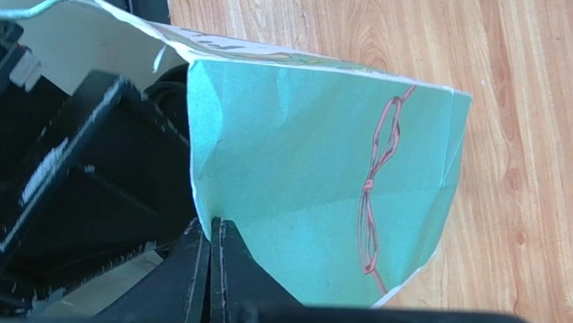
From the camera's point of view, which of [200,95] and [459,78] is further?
[459,78]

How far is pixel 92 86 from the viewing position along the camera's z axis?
0.13 meters

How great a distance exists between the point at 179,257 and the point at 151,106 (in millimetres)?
48

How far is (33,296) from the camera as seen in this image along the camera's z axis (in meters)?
0.12

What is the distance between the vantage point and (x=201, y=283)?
0.305 ft

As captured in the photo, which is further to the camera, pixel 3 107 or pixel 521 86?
pixel 521 86

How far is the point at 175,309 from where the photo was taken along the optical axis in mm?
78

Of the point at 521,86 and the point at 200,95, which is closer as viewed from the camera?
the point at 200,95

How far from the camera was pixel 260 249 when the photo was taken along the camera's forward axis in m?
0.17

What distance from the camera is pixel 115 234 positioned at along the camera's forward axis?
0.15 meters

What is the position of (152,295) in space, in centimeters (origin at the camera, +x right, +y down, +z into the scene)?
(-2.4, 2.4, 8.4)

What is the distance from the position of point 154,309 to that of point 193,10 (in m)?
0.40

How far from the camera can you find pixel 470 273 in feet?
1.44

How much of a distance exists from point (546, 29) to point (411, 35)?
0.10 meters

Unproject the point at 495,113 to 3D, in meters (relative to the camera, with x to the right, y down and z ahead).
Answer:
(0.169, -0.039, 0.437)

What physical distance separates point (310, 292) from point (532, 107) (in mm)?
312

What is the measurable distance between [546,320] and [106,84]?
43.6 centimetres

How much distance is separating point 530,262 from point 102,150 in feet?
1.32

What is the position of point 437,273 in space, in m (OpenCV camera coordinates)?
(0.125, 0.096, 0.440)

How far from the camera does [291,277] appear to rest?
192 mm

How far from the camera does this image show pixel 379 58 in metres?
0.44
